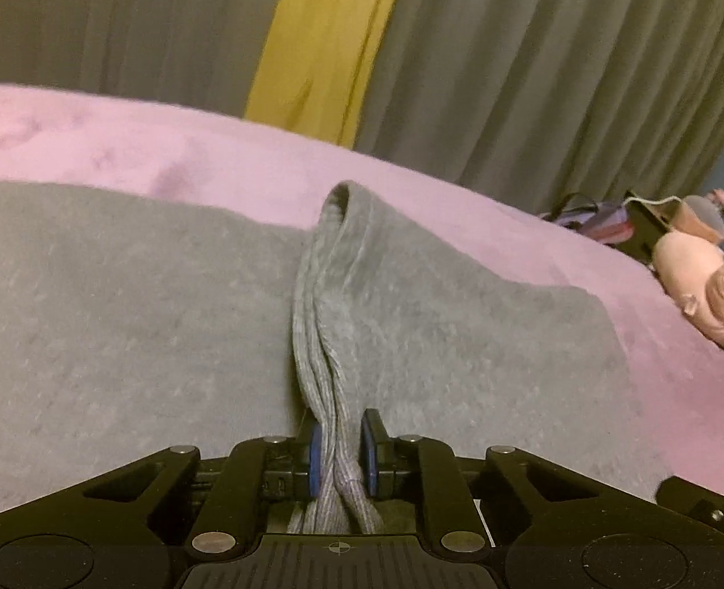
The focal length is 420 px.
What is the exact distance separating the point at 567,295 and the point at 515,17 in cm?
101.6

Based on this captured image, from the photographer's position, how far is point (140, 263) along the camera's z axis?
222 mm

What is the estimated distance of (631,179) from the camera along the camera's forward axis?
126.5 cm

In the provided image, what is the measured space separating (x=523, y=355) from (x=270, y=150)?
12.26 inches

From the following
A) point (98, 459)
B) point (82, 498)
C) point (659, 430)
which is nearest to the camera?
point (82, 498)

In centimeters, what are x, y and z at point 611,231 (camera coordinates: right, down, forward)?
(72.3, -18.9, 107.2)

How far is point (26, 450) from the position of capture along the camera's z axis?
0.416 feet

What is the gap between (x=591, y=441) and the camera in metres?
0.218

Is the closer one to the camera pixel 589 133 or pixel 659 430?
pixel 659 430

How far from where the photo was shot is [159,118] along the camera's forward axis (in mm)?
395

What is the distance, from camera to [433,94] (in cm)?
108.8

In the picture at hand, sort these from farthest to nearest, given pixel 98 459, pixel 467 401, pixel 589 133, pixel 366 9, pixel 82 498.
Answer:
1. pixel 589 133
2. pixel 366 9
3. pixel 467 401
4. pixel 98 459
5. pixel 82 498

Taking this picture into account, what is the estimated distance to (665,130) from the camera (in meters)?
1.131

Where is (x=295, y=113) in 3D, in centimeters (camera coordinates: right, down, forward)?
(-17.6, -50.4, 110.0)

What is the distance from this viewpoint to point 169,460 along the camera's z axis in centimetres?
8.5

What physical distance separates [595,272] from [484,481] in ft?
1.618

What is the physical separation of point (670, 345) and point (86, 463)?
0.590 metres

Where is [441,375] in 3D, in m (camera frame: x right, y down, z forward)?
(0.041, 0.042, 0.215)

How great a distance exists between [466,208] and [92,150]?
0.398 m

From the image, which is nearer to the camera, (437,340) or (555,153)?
(437,340)

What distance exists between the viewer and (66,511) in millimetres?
56

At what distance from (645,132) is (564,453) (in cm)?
143.5

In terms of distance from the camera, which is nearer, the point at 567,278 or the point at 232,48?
the point at 567,278
